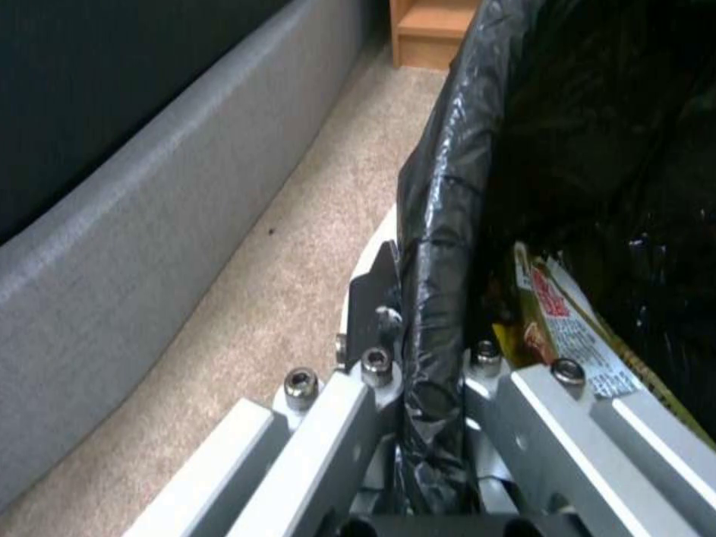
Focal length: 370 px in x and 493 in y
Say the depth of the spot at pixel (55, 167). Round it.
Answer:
34 cm
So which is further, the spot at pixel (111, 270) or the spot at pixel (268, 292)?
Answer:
The spot at pixel (268, 292)
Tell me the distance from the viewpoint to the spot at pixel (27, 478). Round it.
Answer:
39 cm
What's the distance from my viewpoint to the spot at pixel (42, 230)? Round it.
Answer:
33 cm
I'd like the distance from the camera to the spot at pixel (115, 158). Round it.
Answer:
38 cm
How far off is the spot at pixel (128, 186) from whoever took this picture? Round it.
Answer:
37 cm
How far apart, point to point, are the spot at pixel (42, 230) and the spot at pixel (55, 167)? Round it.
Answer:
5 cm
